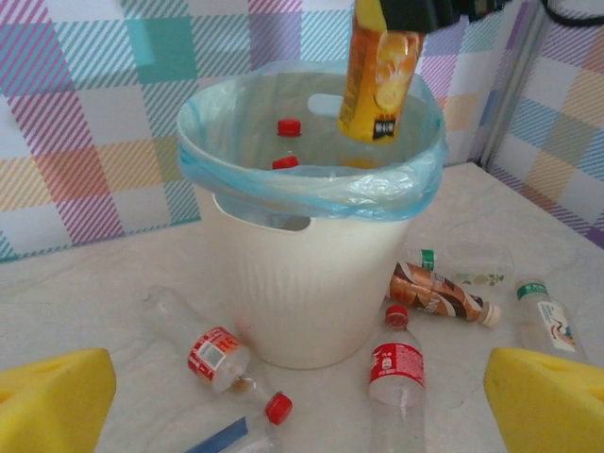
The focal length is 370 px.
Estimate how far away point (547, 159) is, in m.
0.814
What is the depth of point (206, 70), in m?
0.582
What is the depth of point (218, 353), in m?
0.423
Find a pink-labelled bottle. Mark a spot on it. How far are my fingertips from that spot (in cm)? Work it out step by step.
Where the fingertips would meet: pixel (299, 368), depth: about 9.3 cm
Pink-labelled bottle: pixel (217, 356), depth: about 42.1 cm
Forward = object depth - fingertip depth = 42.1 - 9.3 = 32.8 cm
Right of the fingertips: about -9.1 cm
Down from the fingertips: about 11.1 cm
Straight-line distance = sqrt(forward^2 + right^2 + down^2) = sqrt(32.8^2 + (-9.1)^2 + 11.1^2) = 35.8 cm
